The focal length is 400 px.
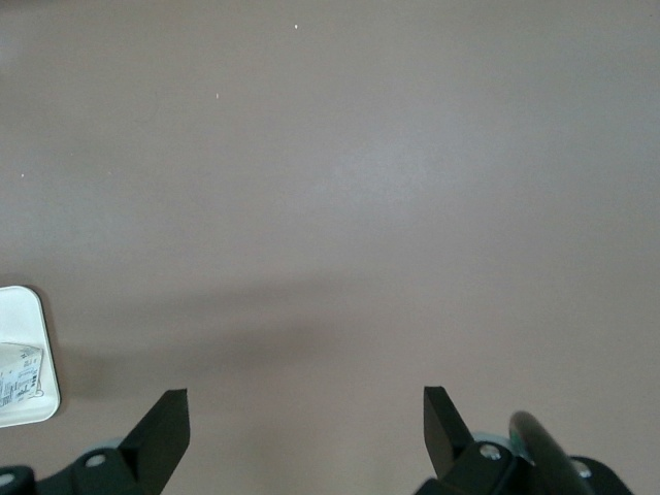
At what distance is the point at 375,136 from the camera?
0.60 m

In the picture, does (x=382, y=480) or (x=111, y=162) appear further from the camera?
(x=382, y=480)

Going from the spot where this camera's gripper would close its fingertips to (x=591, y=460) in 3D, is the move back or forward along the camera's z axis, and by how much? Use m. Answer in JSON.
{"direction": "back", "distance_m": 0.067}

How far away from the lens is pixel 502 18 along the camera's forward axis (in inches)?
22.90

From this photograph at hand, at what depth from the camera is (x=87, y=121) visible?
23.69 inches

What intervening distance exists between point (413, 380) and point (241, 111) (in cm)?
49.4

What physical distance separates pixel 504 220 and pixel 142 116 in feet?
1.88

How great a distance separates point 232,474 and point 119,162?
53.3 cm

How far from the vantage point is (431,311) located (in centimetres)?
62.5

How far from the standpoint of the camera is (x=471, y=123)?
1.958 ft

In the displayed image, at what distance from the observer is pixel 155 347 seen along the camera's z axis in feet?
2.08

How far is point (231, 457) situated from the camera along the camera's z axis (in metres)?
0.65

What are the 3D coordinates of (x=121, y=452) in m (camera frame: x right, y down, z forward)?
(-0.060, 0.058, 0.112)

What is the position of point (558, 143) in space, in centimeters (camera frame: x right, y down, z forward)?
(34.1, -15.9, 59.8)

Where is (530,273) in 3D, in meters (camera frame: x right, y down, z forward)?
(0.308, 0.038, 0.617)

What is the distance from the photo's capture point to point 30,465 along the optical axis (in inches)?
25.70

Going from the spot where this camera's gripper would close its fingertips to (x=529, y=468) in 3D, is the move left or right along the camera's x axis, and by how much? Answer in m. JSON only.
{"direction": "right", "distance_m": 0.062}

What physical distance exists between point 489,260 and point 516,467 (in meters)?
0.55

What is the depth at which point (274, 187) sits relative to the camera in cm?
60.9

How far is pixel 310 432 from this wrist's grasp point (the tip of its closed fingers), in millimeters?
538

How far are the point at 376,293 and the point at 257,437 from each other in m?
0.31

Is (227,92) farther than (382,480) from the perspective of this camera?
No

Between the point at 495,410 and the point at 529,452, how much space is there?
1.684ft

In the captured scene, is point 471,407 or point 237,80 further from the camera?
point 471,407

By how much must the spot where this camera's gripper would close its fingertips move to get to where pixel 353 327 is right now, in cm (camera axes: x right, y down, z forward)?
(4.3, 6.3, 46.4)
